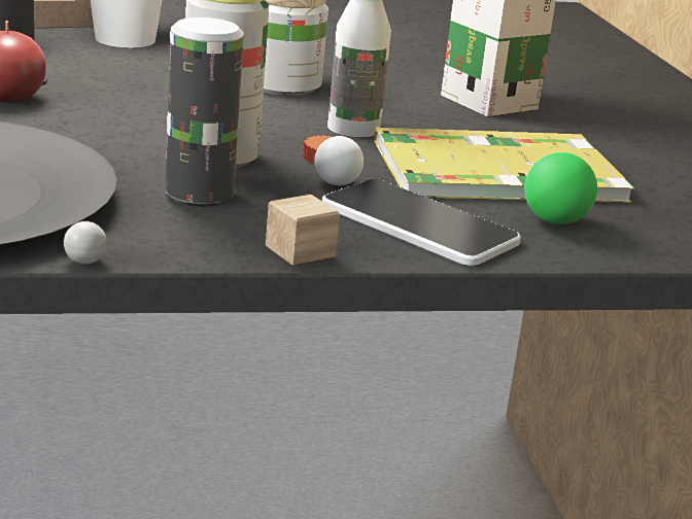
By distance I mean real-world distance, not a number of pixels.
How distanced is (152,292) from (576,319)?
102.4 centimetres

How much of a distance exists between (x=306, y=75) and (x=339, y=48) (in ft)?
0.37

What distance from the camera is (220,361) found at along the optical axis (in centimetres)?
212.5

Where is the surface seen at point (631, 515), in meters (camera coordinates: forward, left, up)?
(1.589, -0.361, -0.323)

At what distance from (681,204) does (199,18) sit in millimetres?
432

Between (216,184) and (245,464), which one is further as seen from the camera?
(245,464)

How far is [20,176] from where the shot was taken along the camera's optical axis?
96.8 centimetres

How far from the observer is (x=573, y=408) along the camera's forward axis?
1.78m

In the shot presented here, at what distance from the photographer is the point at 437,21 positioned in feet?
5.17

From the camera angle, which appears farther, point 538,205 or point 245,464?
point 245,464

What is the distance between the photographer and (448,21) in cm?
158.1

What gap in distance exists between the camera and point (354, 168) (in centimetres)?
100.6

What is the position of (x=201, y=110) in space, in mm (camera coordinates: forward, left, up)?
(922, 106, 109)

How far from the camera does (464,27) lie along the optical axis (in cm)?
123.5

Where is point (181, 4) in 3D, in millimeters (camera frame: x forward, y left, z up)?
(1526, 199, 308)

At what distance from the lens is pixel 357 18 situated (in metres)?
1.10

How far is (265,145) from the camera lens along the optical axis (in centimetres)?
109.6

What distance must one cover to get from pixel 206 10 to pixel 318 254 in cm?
22.9

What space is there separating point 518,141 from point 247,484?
0.86m

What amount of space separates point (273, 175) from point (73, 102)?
23.7 cm
